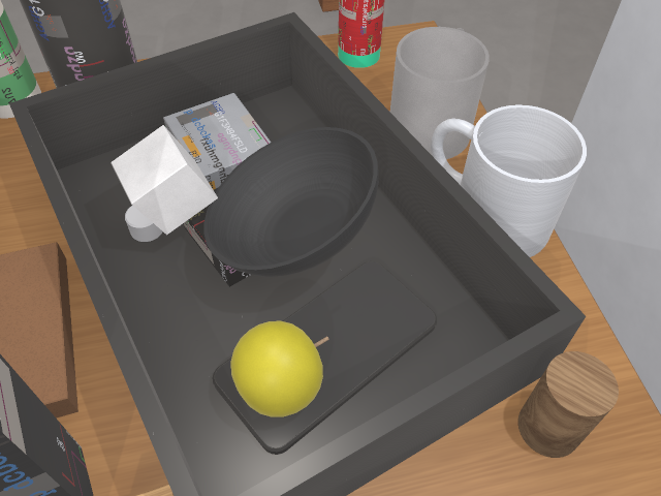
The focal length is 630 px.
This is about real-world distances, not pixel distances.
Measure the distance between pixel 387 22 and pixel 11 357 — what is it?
154.7 centimetres

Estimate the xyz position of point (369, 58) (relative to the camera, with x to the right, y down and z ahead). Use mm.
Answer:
(40, -196, 651)

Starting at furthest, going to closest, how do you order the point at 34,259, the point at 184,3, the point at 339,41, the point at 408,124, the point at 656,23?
the point at 184,3 → the point at 656,23 → the point at 339,41 → the point at 408,124 → the point at 34,259

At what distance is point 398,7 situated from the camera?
1.797 m

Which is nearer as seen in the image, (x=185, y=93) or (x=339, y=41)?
(x=185, y=93)

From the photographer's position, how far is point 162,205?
1.474 feet

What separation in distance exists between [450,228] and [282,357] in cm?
17.1

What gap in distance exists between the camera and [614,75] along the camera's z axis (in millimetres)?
804

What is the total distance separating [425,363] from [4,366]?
26.8cm

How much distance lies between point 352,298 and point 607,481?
0.680 feet

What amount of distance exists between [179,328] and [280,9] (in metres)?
1.512

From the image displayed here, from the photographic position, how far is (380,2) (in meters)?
0.607

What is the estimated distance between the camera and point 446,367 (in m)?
0.447

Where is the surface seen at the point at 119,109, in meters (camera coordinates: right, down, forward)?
(-0.184, -0.121, 0.550)

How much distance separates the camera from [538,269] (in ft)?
1.349

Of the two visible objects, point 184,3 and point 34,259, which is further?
point 184,3

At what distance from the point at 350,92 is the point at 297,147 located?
2.94 inches

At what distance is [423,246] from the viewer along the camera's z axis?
1.681ft

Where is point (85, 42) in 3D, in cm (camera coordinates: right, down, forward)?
(-20.0, -16.7, 51.5)

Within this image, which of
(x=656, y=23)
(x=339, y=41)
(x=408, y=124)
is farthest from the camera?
(x=656, y=23)

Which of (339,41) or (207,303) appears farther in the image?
(339,41)

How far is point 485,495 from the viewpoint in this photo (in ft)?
1.302

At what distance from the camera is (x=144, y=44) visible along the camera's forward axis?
1.682 meters
